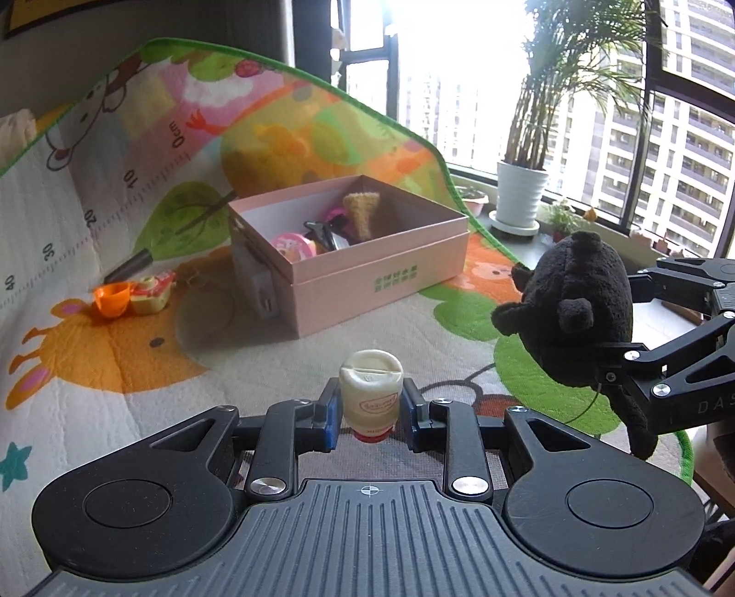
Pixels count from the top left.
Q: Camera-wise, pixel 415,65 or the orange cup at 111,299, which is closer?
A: the orange cup at 111,299
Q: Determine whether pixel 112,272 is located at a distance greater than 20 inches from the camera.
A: no
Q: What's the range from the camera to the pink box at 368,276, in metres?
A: about 0.289 metres
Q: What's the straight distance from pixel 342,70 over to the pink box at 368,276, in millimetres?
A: about 3453 millimetres
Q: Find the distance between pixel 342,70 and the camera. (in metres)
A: about 2.857 metres
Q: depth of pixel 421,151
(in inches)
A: about 21.4 inches
